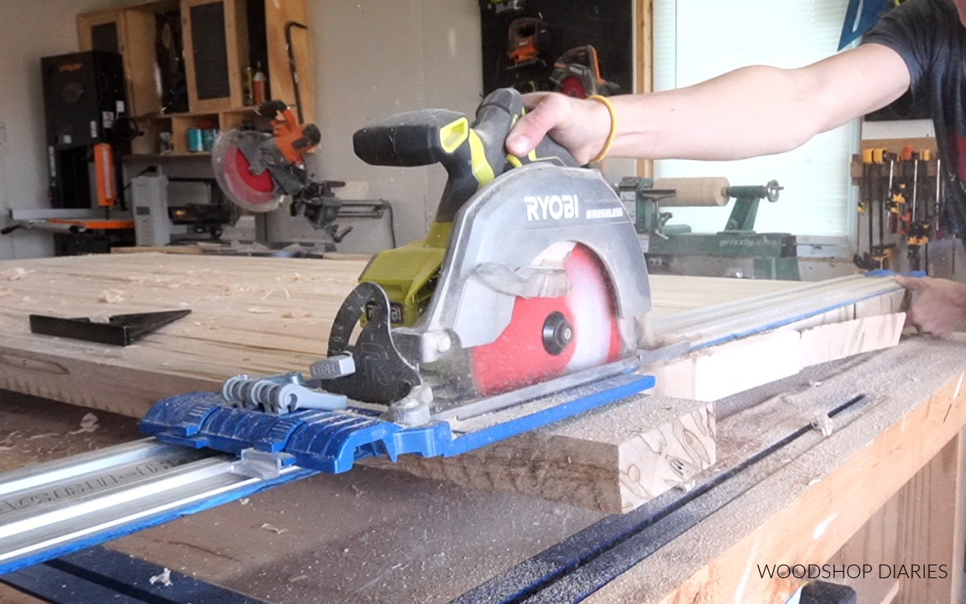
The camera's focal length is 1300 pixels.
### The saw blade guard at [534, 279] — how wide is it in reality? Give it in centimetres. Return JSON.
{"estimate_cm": 20.3}

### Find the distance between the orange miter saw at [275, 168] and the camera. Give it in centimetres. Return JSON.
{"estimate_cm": 381.7}

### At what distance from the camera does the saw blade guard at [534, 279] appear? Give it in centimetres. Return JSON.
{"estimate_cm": 101.7}

